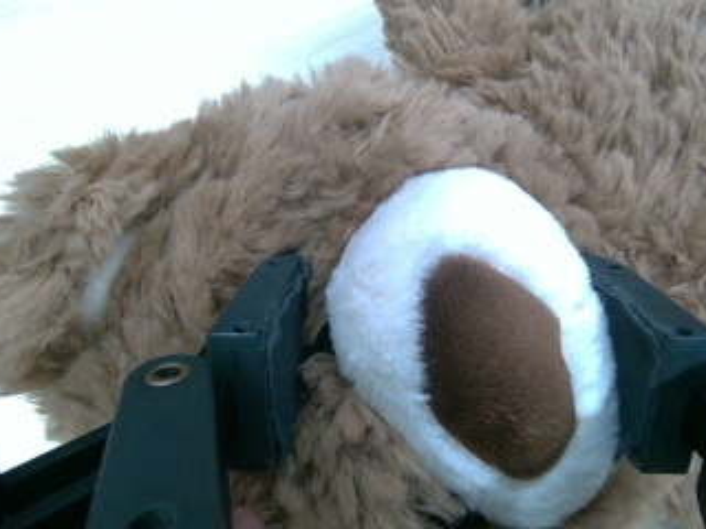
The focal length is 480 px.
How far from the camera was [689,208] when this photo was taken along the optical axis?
0.461 ft

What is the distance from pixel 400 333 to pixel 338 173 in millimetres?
49

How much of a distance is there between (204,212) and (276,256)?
0.069 feet

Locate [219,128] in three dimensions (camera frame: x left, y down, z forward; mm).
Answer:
(33, -34, 122)

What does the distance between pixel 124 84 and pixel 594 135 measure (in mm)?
196

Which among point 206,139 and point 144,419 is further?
point 206,139

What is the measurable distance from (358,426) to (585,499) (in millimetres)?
43

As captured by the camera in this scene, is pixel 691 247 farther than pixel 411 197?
Yes

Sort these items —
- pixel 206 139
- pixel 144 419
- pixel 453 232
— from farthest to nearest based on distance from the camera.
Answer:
pixel 206 139 > pixel 453 232 > pixel 144 419

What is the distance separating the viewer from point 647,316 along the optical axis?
0.243ft

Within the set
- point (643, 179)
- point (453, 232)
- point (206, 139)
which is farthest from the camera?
point (643, 179)

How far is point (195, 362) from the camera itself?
0.247 ft

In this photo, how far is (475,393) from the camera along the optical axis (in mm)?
80

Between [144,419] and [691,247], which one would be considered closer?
[144,419]

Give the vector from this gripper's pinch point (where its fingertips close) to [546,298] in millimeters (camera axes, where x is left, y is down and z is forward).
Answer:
(-15, -1, -27)

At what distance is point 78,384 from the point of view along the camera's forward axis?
4.33 inches

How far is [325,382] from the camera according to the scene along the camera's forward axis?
0.09 meters

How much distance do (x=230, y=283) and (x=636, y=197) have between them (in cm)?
12.2

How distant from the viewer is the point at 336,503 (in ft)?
0.28

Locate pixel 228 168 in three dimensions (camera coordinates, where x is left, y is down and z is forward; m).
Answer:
(0.030, -0.024, 0.121)

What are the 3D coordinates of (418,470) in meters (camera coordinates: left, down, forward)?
(-0.012, 0.037, 0.086)

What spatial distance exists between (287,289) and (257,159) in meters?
0.04

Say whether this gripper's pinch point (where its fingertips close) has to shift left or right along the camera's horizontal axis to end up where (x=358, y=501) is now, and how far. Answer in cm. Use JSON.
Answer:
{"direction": "left", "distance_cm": 1.9}

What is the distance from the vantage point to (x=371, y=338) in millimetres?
88

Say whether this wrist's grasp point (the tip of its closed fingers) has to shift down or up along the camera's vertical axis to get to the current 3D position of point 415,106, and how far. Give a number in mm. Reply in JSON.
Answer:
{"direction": "up", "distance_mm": 51}

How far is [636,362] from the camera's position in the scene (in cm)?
7.4

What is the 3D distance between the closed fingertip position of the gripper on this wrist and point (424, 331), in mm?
29
